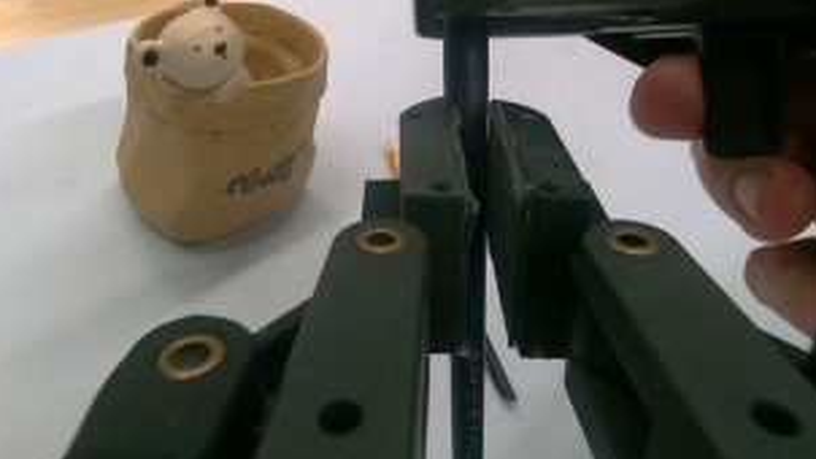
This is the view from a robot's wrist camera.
**Question:** What's the as-the-crow-flies distance from the tan pouch-shaped cup at (222,147) to the object at (468,76)? Roughly is fine. Say it as you would aloud.
**Answer:** Fifteen centimetres

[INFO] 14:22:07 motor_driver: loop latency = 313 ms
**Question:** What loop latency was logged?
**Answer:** 313 ms

**Question:** Between the object at (468,76) and the tan pouch-shaped cup at (222,147), which is at greater depth?
**Answer:** The tan pouch-shaped cup

**Question:** What's the actual width across the tan pouch-shaped cup at (222,147)? Roughly is fine. Say it as you would aloud.
**Answer:** Seven centimetres

**Question:** How long is the tan pouch-shaped cup at (222,147) at its longest point? Roughly is fine. Say it as you would aloud.
**Answer:** Ten centimetres

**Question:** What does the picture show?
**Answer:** A black gripper's jaws are around a dark pencil-like stick above a white surface, with a tan pouch-shaped pot bearing a small bear figure nearby and a person's fingers at the right.

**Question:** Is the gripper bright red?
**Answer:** No, the gripper is black.

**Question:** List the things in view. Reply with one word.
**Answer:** Pencil, pot, figurine, gripper, fingers, table

